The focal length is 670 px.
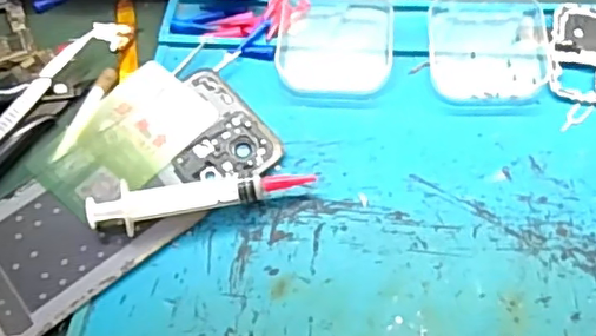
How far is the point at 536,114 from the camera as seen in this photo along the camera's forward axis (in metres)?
0.34

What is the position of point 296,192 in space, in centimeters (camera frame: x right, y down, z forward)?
(0.0, 1.2, 33.3)

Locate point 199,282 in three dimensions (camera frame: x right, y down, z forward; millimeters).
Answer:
(-45, 52, 313)

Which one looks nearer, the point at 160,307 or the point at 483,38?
the point at 160,307

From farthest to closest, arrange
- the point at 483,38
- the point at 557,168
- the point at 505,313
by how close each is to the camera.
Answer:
the point at 483,38 > the point at 557,168 > the point at 505,313

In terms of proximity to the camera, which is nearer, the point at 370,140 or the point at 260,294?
the point at 260,294

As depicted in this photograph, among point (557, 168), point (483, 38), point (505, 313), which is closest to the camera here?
point (505, 313)

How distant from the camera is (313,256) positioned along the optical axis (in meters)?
0.31

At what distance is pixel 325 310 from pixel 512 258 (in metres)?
0.09

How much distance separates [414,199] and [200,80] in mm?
131

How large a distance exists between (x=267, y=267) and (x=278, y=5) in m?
0.16

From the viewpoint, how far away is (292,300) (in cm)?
30.5

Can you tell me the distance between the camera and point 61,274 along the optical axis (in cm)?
31.6

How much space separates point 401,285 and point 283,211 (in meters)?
0.07

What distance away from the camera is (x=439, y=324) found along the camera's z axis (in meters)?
0.29

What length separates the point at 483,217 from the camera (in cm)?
31.8

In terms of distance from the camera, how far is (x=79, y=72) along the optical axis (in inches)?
15.02

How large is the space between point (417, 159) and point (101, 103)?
0.559 feet

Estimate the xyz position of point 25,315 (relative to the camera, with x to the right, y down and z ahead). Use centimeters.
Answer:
(-12.1, 6.5, 30.8)

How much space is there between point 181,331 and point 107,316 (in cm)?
3.5

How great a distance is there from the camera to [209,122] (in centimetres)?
35.1

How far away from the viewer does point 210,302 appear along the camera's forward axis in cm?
30.8

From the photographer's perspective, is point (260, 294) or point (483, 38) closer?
point (260, 294)
